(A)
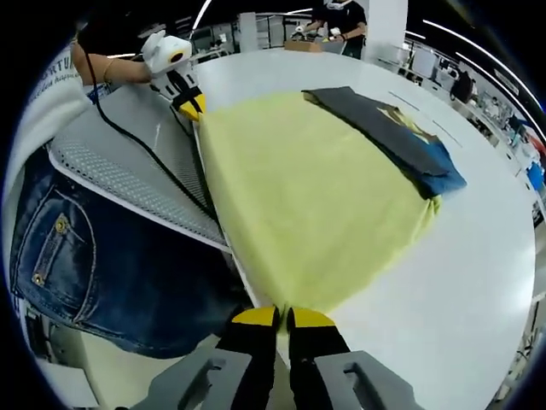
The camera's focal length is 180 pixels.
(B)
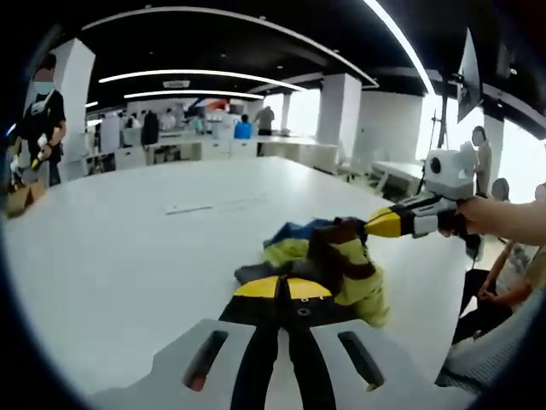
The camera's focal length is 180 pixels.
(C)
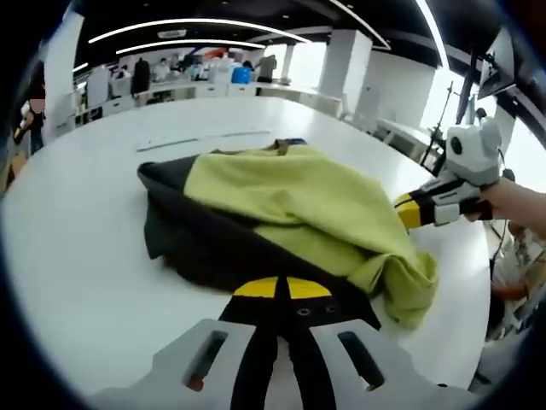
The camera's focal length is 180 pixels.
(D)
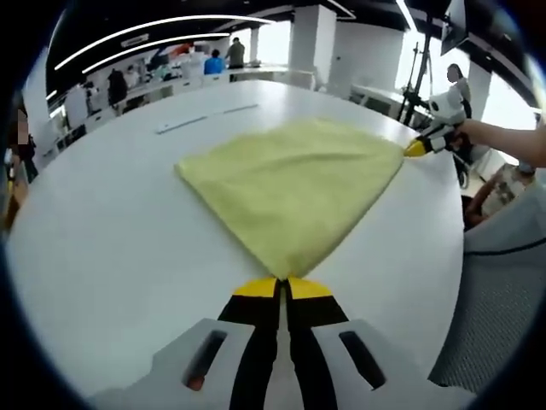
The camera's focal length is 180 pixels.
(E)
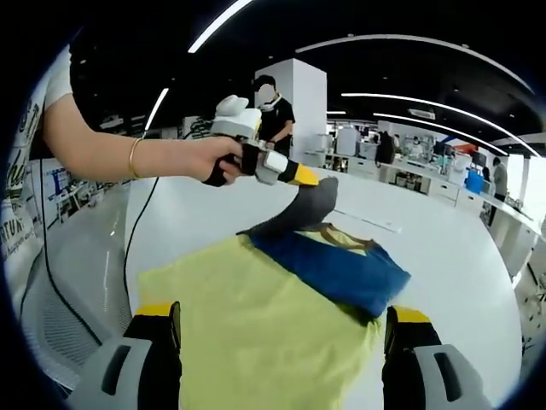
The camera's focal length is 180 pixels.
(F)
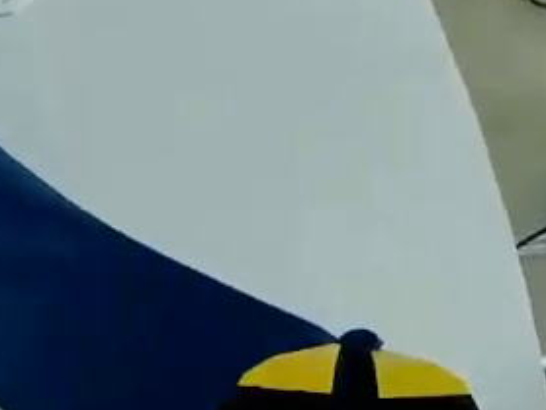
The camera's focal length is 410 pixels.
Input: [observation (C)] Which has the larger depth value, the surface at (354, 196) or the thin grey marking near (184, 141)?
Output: the thin grey marking near (184, 141)
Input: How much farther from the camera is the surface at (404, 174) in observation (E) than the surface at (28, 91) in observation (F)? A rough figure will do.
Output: 347 centimeters
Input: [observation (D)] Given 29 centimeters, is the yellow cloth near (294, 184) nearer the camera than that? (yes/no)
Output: yes
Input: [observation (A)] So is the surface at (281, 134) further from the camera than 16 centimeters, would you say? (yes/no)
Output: yes
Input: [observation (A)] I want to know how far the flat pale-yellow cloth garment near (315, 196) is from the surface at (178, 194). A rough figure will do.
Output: 13 centimeters
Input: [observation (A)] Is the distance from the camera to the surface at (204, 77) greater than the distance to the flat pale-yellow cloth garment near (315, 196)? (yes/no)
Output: yes
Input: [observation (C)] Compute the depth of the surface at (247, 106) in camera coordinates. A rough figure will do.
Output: 62 centimeters
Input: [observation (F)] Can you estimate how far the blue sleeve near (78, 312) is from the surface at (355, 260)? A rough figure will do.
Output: 14 centimeters
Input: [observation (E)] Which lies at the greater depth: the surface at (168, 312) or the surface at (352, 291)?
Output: the surface at (352, 291)
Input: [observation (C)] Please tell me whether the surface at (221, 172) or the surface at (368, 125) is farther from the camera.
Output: the surface at (368, 125)
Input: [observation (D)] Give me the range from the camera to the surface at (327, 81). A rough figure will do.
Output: 368 centimeters
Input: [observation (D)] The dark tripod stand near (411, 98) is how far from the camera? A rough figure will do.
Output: 62 centimeters
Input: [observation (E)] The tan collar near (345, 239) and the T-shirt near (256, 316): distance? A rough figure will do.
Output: 26 centimeters
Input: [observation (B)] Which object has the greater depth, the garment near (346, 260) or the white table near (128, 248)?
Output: the white table
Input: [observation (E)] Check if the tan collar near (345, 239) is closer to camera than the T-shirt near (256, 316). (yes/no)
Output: no
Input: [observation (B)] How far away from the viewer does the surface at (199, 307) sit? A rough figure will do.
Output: 19 centimeters
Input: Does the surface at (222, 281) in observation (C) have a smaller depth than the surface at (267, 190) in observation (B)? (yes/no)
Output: yes
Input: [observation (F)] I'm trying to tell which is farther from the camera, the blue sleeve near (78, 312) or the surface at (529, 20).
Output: the surface at (529, 20)
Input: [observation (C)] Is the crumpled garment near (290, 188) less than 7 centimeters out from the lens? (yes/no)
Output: no
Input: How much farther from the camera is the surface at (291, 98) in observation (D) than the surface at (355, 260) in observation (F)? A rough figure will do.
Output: 37 centimeters
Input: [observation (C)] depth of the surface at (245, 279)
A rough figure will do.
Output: 11 centimeters
